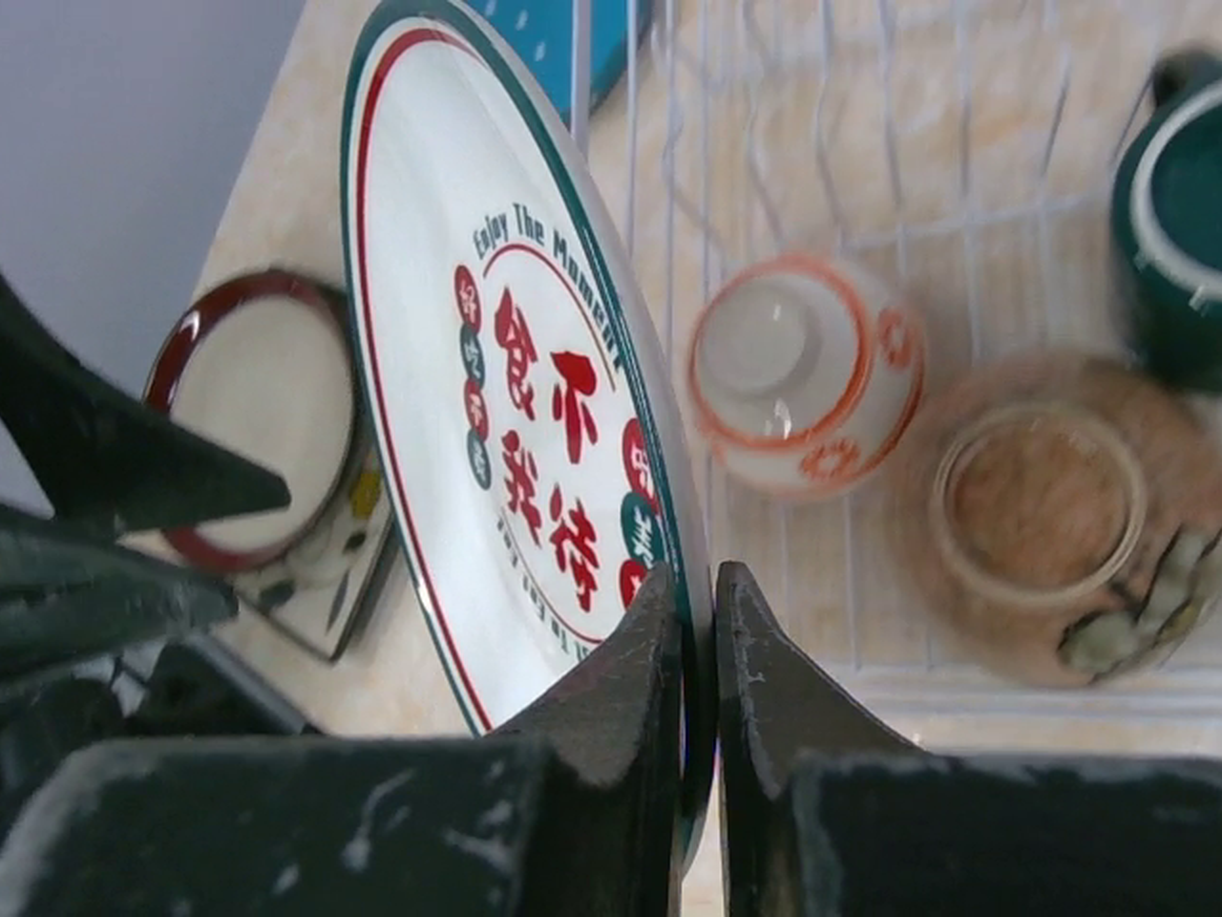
Operator: Which has the lower depth value, the brown bowl or the plate near (522, 402)? Answer in a sentence.
Robot: Comparing the brown bowl with the plate near (522, 402), the nearer to the camera is the plate.
Operator: Can I get the width of the brown bowl? Roughly is fine. Answer in a sentence.
Robot: Width-wise, the brown bowl comes in at 11 centimeters.
